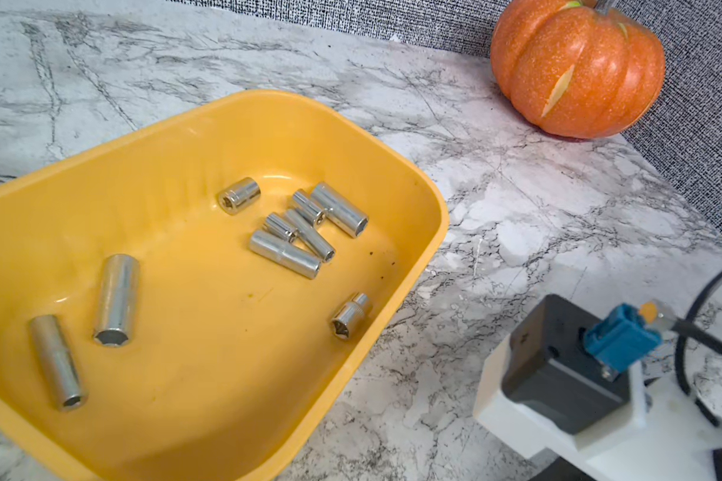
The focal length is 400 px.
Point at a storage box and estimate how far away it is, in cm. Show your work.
Pixel: (47, 217)
Opposite edges: (42, 168), (336, 399)
Apparent size = √((336 − 42)² + (399 − 168)²) = 374 px
Real size ≈ 15.7 cm
Distance from the camera = focal length × real size ÷ apparent size = 400 × 15.7 ÷ 374 = 16.8 cm
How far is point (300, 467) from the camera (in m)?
0.197
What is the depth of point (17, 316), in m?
0.184
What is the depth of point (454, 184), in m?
0.385
